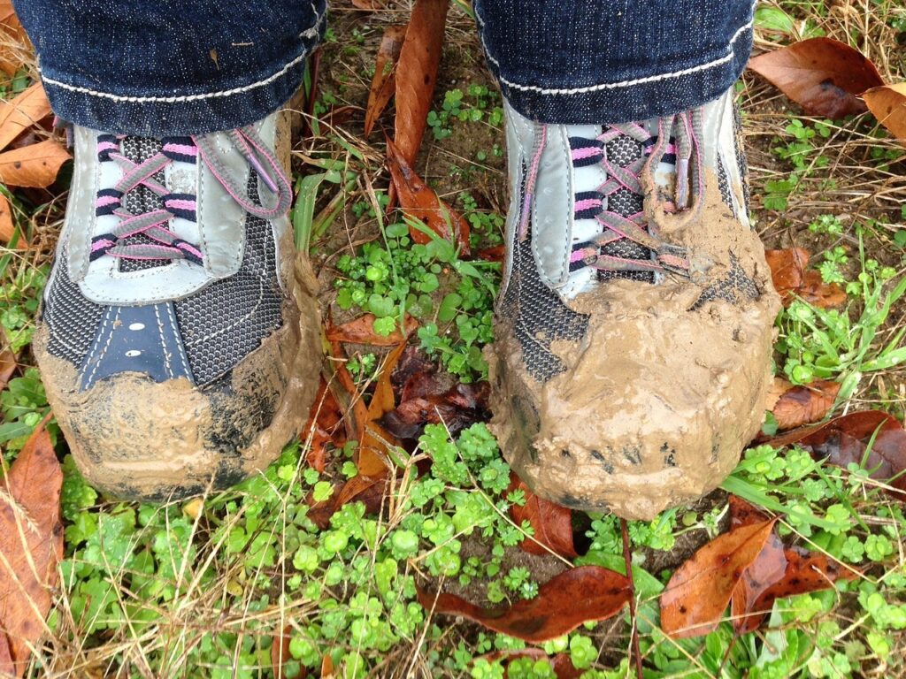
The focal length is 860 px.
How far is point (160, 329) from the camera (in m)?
0.34
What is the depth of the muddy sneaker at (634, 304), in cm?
32.5
